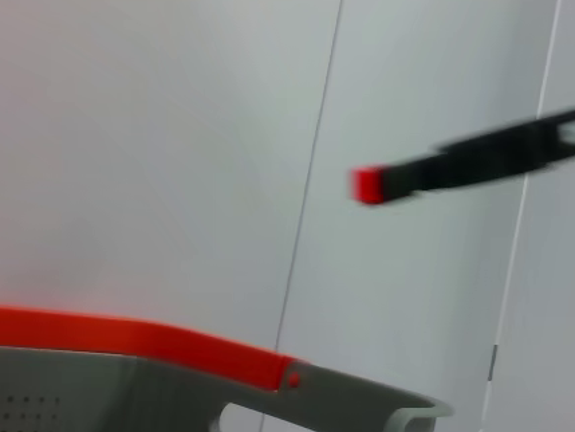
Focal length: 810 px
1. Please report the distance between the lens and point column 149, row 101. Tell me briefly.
Point column 149, row 101 sits 56.4 centimeters from the camera.
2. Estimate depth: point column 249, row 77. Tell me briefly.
Relative to the camera, point column 249, row 77 sits at a depth of 63.1 centimeters.
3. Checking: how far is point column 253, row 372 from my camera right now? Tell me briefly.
The distance between the lens and point column 253, row 372 is 51.5 centimeters.
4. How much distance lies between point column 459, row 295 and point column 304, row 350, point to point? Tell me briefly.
Point column 459, row 295 and point column 304, row 350 are 26.3 centimeters apart.
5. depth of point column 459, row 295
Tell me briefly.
Relative to the camera, point column 459, row 295 sits at a depth of 90.5 centimeters.
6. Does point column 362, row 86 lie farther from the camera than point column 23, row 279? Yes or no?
yes
